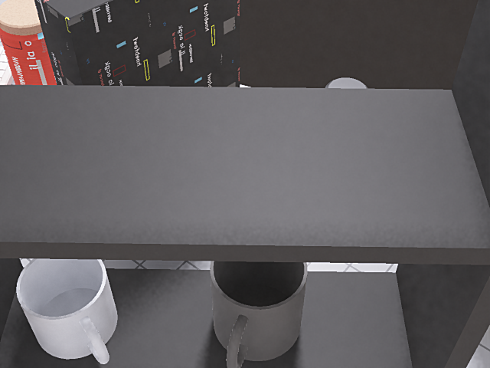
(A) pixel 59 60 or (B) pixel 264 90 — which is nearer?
(B) pixel 264 90

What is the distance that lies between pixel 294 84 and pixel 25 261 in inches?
32.19

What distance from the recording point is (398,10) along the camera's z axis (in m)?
1.118

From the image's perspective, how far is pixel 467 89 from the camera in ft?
1.568

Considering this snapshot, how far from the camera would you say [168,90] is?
0.515 metres

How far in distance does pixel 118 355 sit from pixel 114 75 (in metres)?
0.276

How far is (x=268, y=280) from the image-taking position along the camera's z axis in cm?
68.1

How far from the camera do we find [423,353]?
1.929 feet

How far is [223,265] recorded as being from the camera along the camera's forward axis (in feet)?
2.082

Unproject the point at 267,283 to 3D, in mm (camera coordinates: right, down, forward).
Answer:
(24, 107, 684)

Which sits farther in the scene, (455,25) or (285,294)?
(455,25)

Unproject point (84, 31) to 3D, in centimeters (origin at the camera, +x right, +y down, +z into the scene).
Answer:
(-13.3, -12.7, 52.8)

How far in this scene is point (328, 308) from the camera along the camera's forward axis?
2.209 ft

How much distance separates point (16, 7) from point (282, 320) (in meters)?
0.552

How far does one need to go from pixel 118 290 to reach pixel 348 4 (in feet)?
2.437

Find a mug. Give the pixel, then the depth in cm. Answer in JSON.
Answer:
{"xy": [257, 323], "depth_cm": 57.9}

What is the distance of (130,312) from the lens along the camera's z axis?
26.37 inches

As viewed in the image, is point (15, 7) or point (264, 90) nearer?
point (264, 90)
